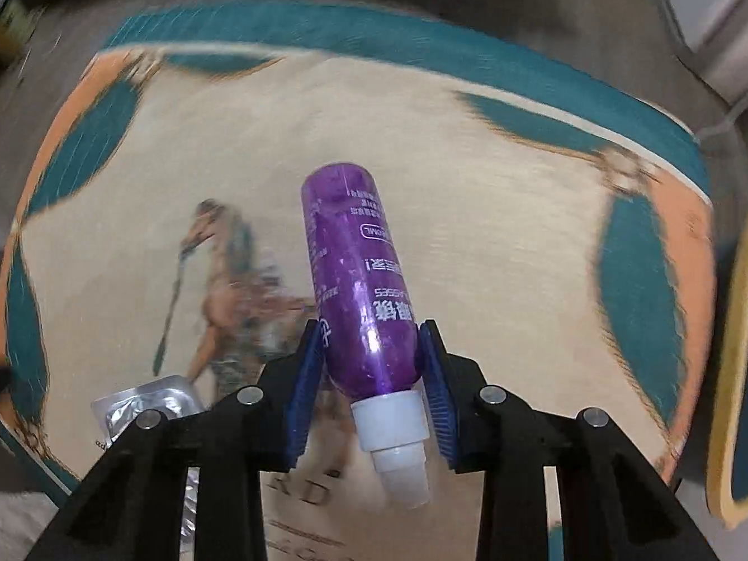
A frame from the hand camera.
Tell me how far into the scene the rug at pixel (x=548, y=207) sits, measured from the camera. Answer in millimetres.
156
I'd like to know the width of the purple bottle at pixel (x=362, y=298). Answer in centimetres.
2.8
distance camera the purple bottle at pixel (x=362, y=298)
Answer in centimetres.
10.0
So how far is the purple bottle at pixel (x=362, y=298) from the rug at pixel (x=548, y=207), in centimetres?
11.3
